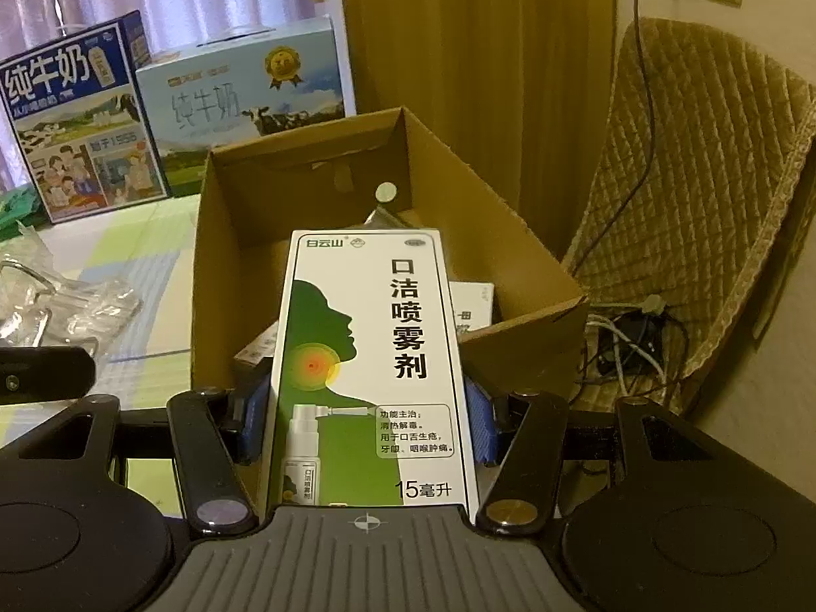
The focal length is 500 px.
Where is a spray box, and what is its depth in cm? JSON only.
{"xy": [369, 424], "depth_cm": 11.5}
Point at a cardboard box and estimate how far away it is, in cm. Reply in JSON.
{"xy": [229, 90], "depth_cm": 62.0}
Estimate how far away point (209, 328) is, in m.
0.304
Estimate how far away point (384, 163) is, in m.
0.540
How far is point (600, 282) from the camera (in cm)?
85.4
